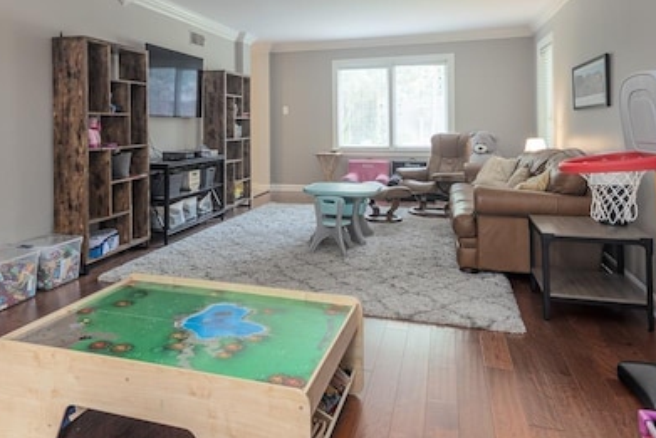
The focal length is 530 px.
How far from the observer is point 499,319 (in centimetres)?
313

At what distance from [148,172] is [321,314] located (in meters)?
3.25

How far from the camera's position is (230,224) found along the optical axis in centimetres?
581

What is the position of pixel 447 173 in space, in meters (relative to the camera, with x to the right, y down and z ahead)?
(1.51, -0.60, 7.06)

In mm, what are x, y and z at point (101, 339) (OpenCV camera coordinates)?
(-771, 408, 1751)

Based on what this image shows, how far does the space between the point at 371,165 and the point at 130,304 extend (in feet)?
20.8

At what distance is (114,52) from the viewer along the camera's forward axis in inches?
170

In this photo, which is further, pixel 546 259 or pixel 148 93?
pixel 148 93

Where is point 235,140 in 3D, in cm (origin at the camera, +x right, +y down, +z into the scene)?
(-123, -104, 680)

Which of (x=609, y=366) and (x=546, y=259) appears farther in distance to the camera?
(x=546, y=259)

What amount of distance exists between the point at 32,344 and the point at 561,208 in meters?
3.27

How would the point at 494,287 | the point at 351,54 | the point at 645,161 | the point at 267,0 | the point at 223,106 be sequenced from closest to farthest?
1. the point at 645,161
2. the point at 494,287
3. the point at 267,0
4. the point at 223,106
5. the point at 351,54

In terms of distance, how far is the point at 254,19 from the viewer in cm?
635

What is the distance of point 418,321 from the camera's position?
123 inches

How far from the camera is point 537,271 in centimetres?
361

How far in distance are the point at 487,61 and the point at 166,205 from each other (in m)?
5.33

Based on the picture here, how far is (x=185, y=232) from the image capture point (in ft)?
18.0

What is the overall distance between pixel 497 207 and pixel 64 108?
10.7 ft

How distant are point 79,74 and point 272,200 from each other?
13.8 feet

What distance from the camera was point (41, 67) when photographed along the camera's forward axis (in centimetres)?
371

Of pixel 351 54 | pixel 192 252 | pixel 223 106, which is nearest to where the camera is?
pixel 192 252

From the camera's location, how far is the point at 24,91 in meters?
3.56

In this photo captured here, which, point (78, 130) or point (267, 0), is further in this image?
point (267, 0)
